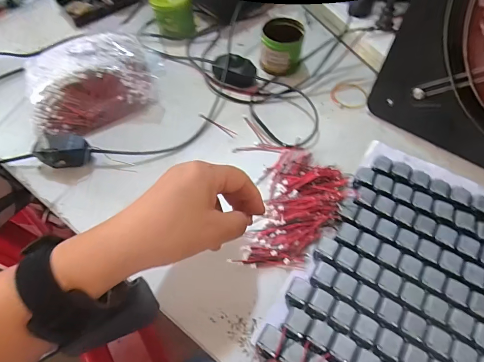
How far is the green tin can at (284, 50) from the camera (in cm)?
43.7
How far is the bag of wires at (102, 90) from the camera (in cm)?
41.3
